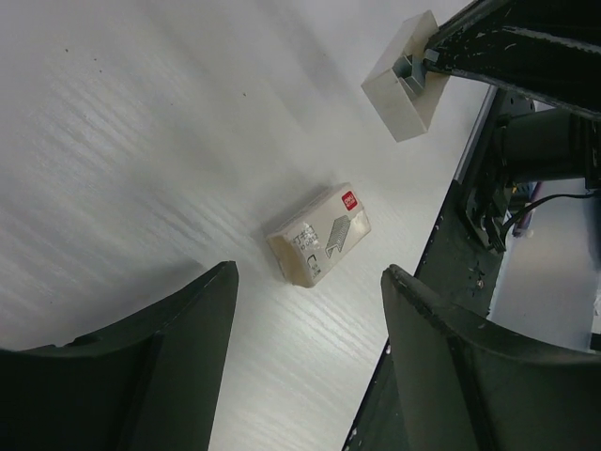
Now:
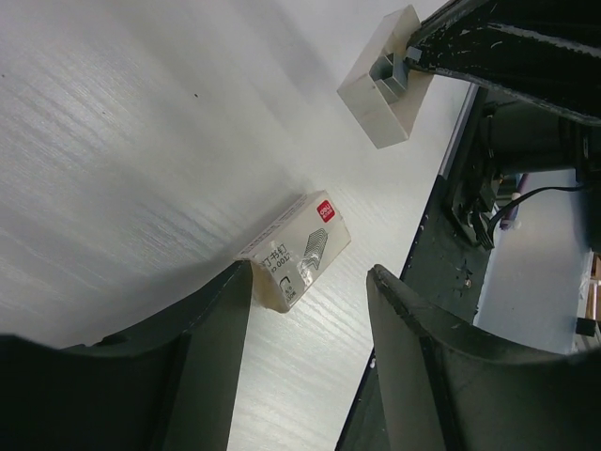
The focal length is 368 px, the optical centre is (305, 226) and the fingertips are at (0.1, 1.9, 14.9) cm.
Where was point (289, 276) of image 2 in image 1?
[316, 255]
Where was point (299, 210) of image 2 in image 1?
[326, 198]
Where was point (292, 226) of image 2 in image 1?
[320, 211]
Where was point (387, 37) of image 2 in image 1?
[407, 39]
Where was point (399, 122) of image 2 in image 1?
[419, 116]
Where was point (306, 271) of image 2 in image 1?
[330, 252]
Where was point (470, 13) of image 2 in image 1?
[485, 17]
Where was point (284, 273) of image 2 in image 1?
[311, 252]
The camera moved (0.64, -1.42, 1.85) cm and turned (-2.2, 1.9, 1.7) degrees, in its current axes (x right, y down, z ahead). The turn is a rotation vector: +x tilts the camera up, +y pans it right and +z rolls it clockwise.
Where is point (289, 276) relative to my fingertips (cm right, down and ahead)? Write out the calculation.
Same point in image 1: (316, 255)
Lens distortion: small
Without the rotation = (316, 255) rotated by (2.2, -1.9, -1.7) degrees = (304, 241)
Parallax in y = 241 - 276 = -35 px
Pixels from centre = 241 - 226 = 15 px
Depth = (focal length * move down - pixels from centre * move ahead) / parallax = (368 * (-1.42) - 15 * 1.85) / (-35) = (-522.56 - 27.75) / (-35) = -550.31 / (-35) = 15.7 cm
Right of the camera = (x - centre x) * depth / focal length = (289 - 305) * 15.7 / 368 = -0.7 cm
Down from the camera = (y - centre y) * depth / focal length = (276 - 226) * 15.7 / 368 = 2.1 cm
From the fingertips = (right, down, depth) - fingertips = (-0.7, 2.1, 15.7) - (0.1, 1.9, 14.9) = (-0.8, 0.2, 0.8) cm
Is that point where the fingertips would close? yes
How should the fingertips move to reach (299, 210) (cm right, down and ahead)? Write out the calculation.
Same point in image 1: (326, 198)
Lens distortion: small
Without the rotation = (326, 198) rotated by (2.2, -1.9, -1.7) degrees = (313, 183)
Parallax in y = 183 - 210 = -27 px
Pixels from centre = 183 - 226 = -43 px
Depth = (focal length * move down - pixels from centre * move ahead) / parallax = (368 * (-1.42) - (-43) * 1.85) / (-27) = (-522.56 - (-79.55)) / (-27) = -443.01 / (-27) = 16.4 cm
Right of the camera = (x - centre x) * depth / focal length = (299 - 305) * 16.4 / 368 = -0.3 cm
Down from the camera = (y - centre y) * depth / focal length = (210 - 226) * 16.4 / 368 = -0.7 cm
From the fingertips = (right, down, depth) - fingertips = (-0.3, -0.7, 16.4) - (0.1, 1.9, 14.9) = (-0.4, -2.6, 1.5) cm
Is that point where the fingertips would close? no
